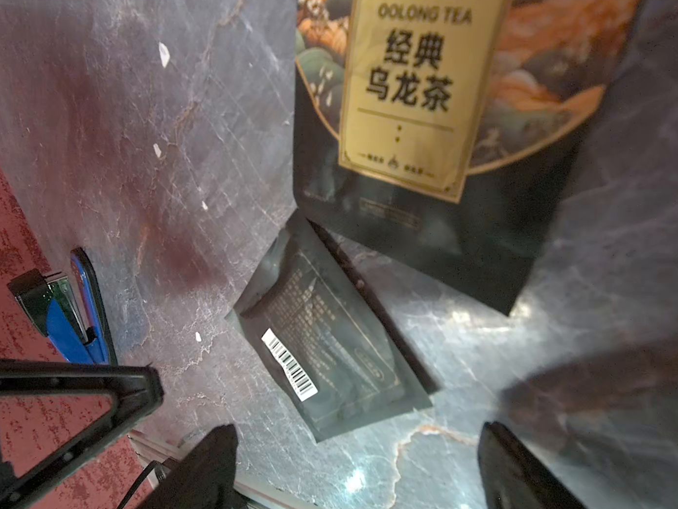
jaw tips to the barcode @ x=302, y=384 forward along the tool axis: 5.4 centimeters
TCP lateral offset to the barcode @ x=302, y=384: left: 2.6 centimeters
